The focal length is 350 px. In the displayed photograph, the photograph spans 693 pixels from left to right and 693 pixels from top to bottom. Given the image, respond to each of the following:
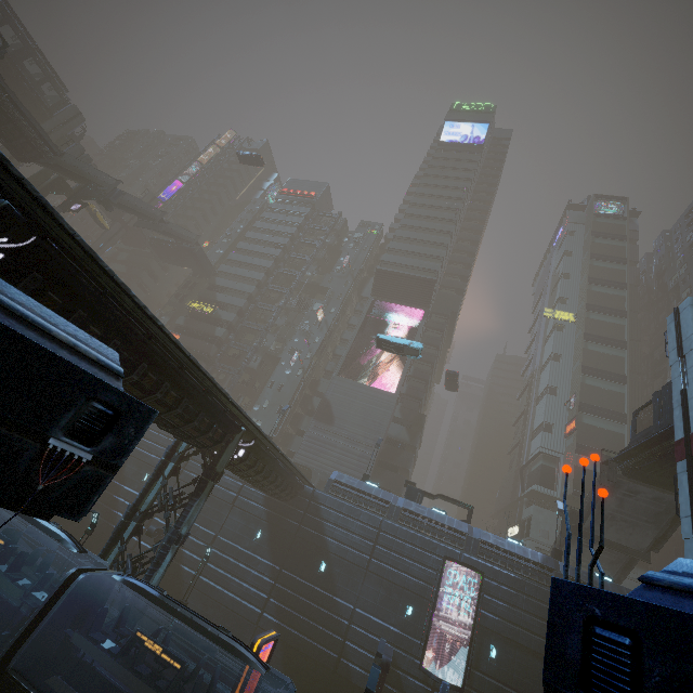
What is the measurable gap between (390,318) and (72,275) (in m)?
65.1

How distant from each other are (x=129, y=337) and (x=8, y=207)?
4051 mm

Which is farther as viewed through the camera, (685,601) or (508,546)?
(508,546)

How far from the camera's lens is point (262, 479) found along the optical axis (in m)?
22.3

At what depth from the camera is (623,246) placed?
61000 millimetres

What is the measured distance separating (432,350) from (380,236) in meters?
27.2

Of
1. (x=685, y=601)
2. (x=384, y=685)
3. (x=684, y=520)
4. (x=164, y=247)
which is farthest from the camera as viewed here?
(x=164, y=247)

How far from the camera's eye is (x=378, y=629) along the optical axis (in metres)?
23.3

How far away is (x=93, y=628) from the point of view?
36.4 ft

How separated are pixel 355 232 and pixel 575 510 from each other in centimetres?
5382

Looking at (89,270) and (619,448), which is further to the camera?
(619,448)

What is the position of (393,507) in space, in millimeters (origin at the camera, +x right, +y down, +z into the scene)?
(3760, 12834, 27656)

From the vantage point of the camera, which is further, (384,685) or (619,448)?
(619,448)

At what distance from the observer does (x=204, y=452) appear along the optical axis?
17562mm

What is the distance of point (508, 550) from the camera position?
25.2 metres

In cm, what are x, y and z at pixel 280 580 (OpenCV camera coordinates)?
(-482, 1726, 2552)

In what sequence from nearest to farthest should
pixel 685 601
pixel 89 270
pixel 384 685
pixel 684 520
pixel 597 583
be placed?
1. pixel 685 601
2. pixel 89 270
3. pixel 684 520
4. pixel 384 685
5. pixel 597 583

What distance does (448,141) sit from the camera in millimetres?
69062

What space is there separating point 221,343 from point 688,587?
5516 cm

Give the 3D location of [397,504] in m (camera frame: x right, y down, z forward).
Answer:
(4.18, 12.80, 28.14)

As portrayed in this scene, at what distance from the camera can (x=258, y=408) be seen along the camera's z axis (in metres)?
47.5

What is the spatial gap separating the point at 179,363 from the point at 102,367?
10135 mm

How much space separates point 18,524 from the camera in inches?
1169
